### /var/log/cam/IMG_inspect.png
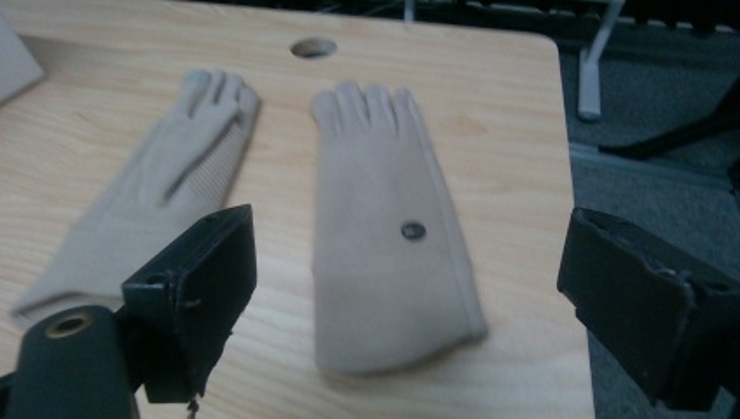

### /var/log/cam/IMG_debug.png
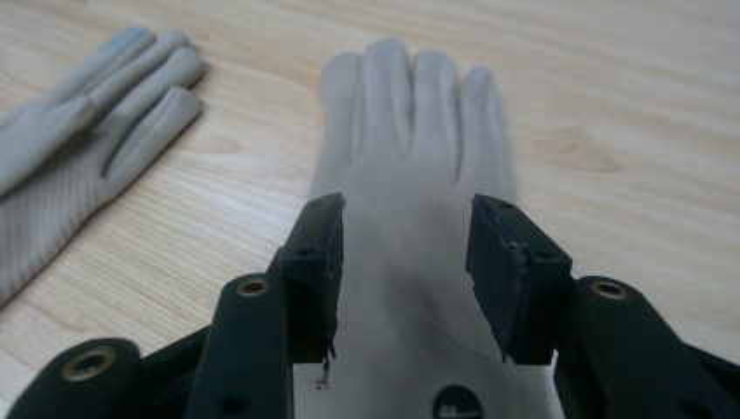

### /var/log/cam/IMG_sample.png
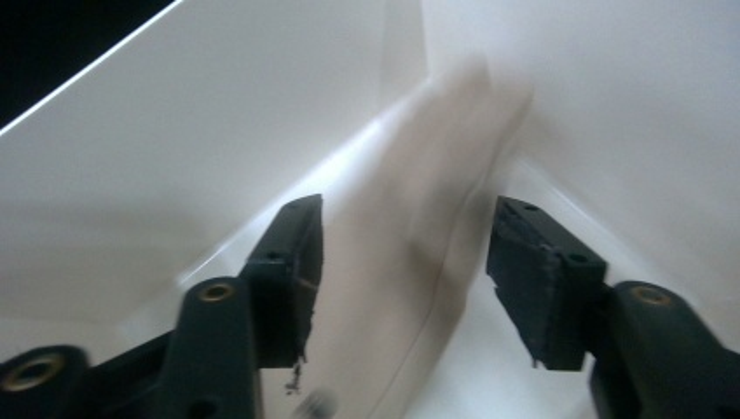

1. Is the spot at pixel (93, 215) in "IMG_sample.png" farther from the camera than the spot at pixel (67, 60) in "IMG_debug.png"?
No.
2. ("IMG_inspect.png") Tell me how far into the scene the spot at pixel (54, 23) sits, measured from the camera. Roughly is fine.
460 millimeters.
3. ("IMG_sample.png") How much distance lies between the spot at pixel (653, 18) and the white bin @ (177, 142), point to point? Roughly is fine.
194 millimeters.
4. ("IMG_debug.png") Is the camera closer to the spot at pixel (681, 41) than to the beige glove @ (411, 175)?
No.
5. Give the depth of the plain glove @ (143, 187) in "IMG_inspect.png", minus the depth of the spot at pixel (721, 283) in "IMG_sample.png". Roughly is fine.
85 millimeters.
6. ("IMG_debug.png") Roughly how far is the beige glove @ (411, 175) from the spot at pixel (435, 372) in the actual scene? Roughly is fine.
69 millimeters.
